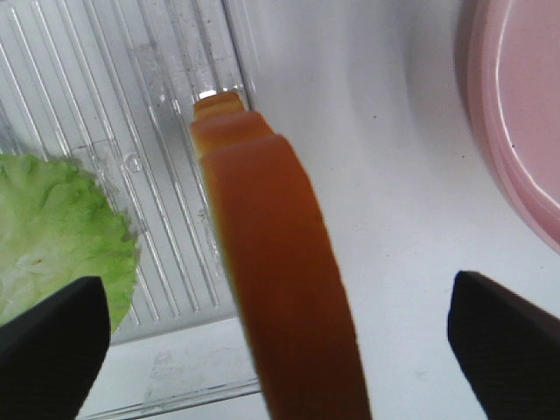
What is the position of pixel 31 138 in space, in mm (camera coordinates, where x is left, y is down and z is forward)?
(119, -25, 209)

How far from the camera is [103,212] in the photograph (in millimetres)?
210

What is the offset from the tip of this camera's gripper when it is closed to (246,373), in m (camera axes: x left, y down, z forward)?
(0.014, 0.051, 0.076)

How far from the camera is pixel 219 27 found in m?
0.19

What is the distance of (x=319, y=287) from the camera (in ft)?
0.26

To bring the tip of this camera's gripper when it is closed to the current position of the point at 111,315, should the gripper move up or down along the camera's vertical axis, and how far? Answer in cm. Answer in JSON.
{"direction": "down", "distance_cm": 3.2}

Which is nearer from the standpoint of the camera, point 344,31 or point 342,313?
point 342,313

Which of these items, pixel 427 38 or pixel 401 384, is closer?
pixel 427 38

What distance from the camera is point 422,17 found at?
0.19 metres

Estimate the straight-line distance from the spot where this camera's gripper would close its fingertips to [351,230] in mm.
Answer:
108

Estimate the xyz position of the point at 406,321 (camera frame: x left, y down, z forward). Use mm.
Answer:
(-70, 71, 237)

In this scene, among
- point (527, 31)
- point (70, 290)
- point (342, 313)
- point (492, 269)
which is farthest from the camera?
point (492, 269)

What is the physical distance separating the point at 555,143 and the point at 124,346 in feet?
0.80

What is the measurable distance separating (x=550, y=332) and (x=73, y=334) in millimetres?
102

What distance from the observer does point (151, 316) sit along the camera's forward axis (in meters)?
0.23

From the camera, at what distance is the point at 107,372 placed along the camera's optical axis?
0.25m

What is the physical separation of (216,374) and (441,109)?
162 millimetres

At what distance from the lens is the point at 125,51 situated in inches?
7.77

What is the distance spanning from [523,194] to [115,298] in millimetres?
203

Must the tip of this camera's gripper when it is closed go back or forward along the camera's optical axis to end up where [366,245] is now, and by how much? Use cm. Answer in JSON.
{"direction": "forward", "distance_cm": 10.3}

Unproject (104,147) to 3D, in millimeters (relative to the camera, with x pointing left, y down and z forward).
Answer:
(84, -21, 211)

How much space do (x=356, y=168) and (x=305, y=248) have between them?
5.43 inches

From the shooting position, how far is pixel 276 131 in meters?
0.21

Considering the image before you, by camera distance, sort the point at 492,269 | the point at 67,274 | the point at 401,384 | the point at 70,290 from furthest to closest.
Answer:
the point at 401,384 > the point at 492,269 > the point at 67,274 > the point at 70,290

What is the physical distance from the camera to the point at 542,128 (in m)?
0.20

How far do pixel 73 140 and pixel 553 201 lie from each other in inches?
9.17

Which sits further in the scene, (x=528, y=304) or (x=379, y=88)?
(x=379, y=88)
